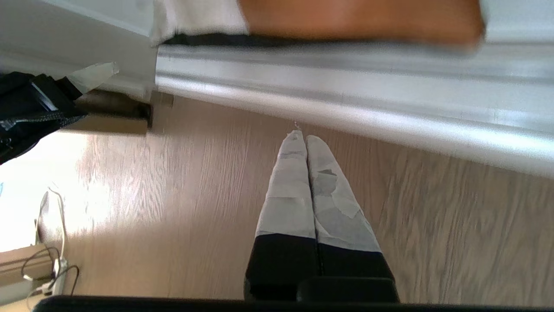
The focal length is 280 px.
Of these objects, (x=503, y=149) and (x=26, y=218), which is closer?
(x=503, y=149)

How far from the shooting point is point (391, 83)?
0.983 feet

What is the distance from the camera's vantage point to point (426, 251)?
34.0 centimetres

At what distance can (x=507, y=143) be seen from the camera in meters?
0.244

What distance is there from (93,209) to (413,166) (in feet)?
3.658

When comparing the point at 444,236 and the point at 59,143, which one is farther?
the point at 59,143

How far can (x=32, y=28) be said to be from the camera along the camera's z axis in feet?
1.409

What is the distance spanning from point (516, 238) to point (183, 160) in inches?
23.73

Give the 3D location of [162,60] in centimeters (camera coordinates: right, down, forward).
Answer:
(-23.6, -19.8, 56.6)

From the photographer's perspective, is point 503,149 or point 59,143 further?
point 59,143

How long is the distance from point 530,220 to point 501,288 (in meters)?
0.081

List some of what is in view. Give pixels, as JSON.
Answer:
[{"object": "cushion", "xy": [359, 17]}]

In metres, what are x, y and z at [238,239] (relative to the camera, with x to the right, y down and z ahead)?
(-0.077, 0.158, 0.543)

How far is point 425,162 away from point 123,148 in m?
0.843

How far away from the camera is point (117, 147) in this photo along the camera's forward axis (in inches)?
35.05

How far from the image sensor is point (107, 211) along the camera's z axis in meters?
0.951

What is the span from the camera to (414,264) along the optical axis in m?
0.349

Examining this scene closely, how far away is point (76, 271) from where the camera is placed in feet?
3.830
